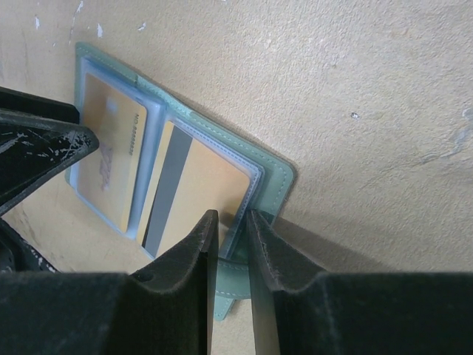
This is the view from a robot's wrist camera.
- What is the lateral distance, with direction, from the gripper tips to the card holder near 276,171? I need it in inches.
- 0.8 inches right
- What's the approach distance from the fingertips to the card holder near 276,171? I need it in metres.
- approx. 0.009 metres
